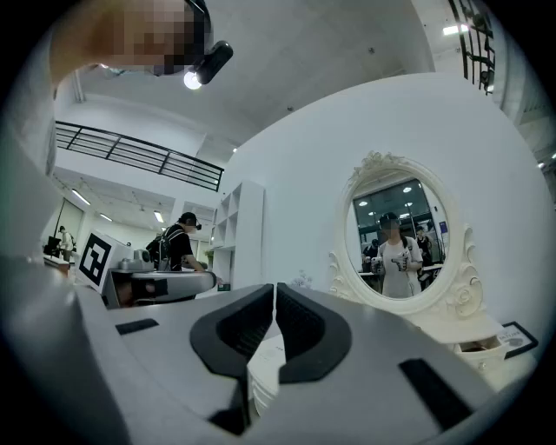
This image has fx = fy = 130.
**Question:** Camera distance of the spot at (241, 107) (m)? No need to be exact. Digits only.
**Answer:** 3.59

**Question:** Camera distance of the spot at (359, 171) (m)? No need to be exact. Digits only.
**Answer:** 0.57

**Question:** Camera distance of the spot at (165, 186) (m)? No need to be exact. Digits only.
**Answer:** 2.45

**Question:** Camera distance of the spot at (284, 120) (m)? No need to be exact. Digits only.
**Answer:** 1.45

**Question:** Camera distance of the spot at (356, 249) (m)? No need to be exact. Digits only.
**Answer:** 0.56

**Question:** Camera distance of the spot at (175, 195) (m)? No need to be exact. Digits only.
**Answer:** 2.56

